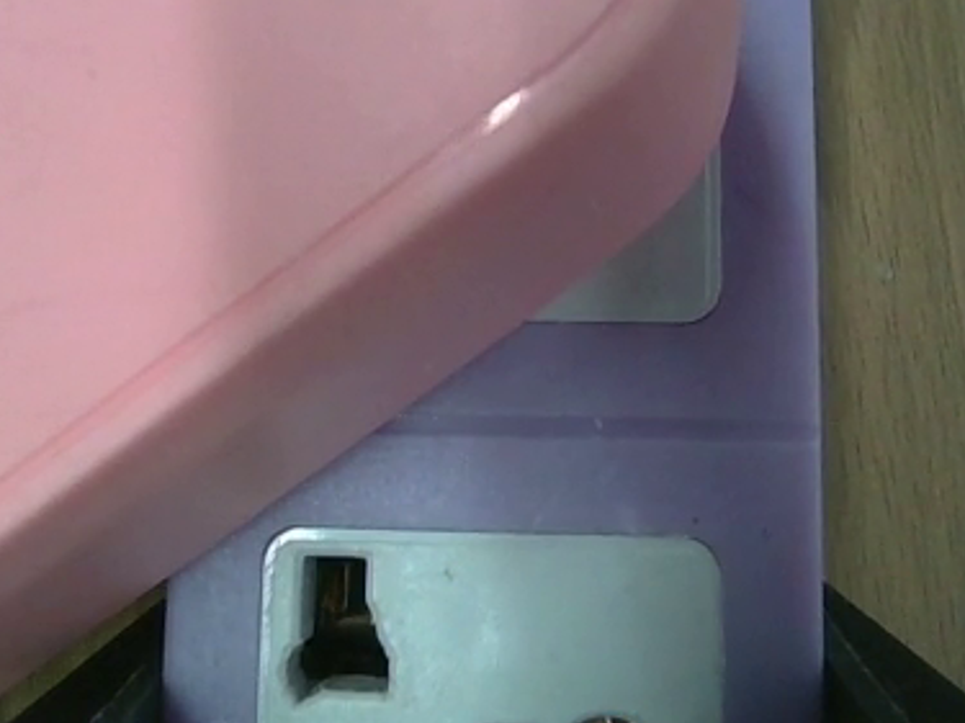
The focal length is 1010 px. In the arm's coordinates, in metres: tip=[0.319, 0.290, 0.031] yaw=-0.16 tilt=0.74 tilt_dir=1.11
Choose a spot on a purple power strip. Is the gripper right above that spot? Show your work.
Purple power strip: pixel (505, 456)
Spot straight below the gripper: (487, 648)
Offset right in the picture ~ -0.005 m
Offset up in the picture ~ 0.015 m
Picture right, in the arm's axes = (cos(yaw), sin(yaw)) = (cos(-0.16), sin(-0.16)) = (0.987, -0.159)
Picture up, in the arm's axes = (-sin(yaw), cos(yaw)) = (0.159, 0.987)
Move = offset right * picture right + offset up * picture up = -0.005 * (0.987, -0.159) + 0.015 * (0.159, 0.987) = (-0.003, 0.016) m
Goal = tip + move = (0.319, 0.290) + (-0.003, 0.016) = (0.316, 0.306) m
Distance to move = sqrt((-0.003)**2 + 0.016**2) = 0.016 m
Lined up (within 0.02 m)? 0.016 < 0.02, so yes
